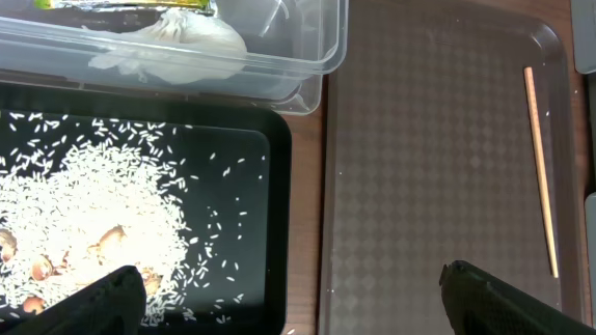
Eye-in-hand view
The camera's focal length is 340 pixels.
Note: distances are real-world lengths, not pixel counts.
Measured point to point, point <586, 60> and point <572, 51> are 0.02 m apart.
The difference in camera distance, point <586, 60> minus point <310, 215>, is 0.10 m.
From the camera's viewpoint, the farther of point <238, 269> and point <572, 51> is point <572, 51>.
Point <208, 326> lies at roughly 0.28 m from the camera.
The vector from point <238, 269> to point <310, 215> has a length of 0.08 m.
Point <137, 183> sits 0.28 m from the camera.
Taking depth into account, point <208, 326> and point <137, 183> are 0.13 m apart.
